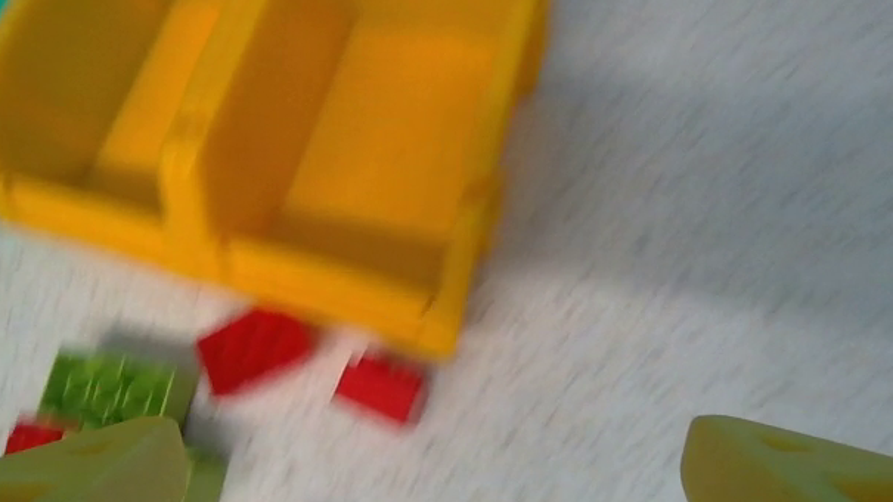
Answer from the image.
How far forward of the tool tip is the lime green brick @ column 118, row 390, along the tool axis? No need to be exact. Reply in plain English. About 14 cm.
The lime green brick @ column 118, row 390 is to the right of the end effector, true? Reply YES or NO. NO
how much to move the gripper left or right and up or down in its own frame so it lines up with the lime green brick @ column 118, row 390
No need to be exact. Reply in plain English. Move 14 cm left and 11 cm down.
